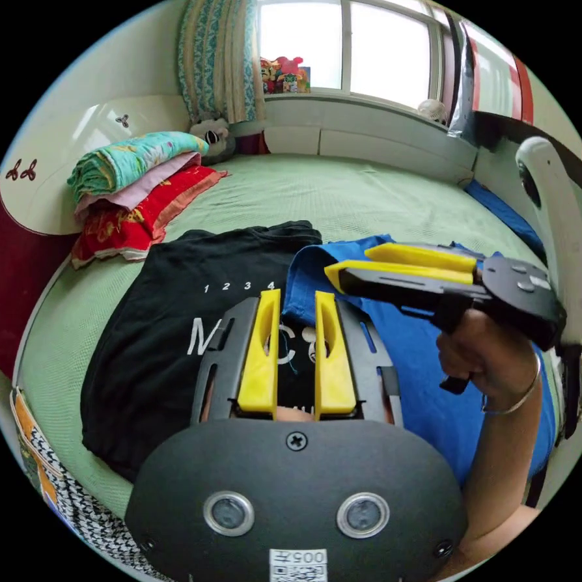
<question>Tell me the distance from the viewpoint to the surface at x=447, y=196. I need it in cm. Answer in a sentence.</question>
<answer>The z-distance from the camera to the surface at x=447, y=196 is 75.4 cm.</answer>
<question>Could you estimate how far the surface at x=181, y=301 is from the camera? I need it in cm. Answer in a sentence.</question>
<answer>The estimated depth of the surface at x=181, y=301 from the camera is 22.7 cm.</answer>
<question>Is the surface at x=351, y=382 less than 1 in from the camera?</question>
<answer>Nope</answer>
